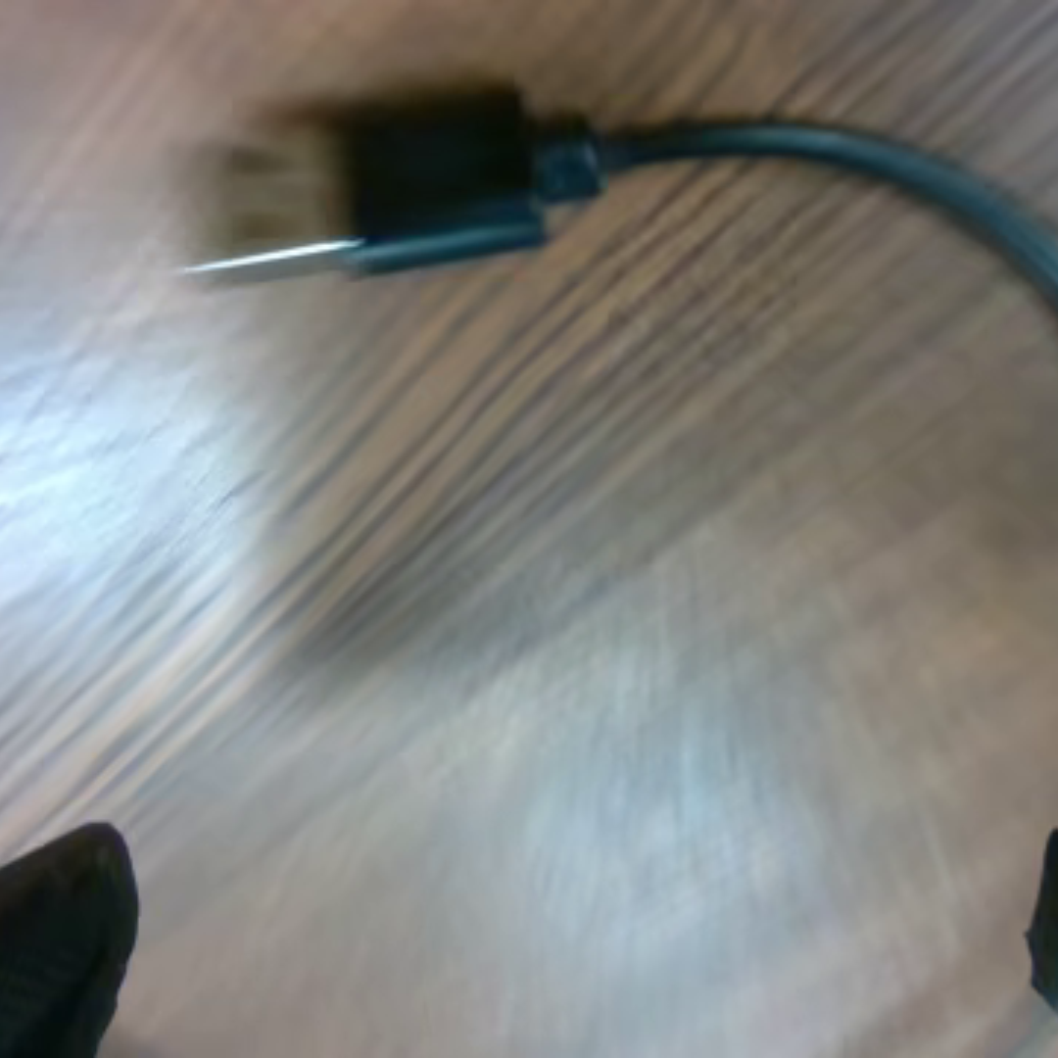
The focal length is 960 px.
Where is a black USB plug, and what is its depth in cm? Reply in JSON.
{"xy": [395, 186], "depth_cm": 8.9}
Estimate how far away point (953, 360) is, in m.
0.098
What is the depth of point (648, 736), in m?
0.120
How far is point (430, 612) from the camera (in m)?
0.112
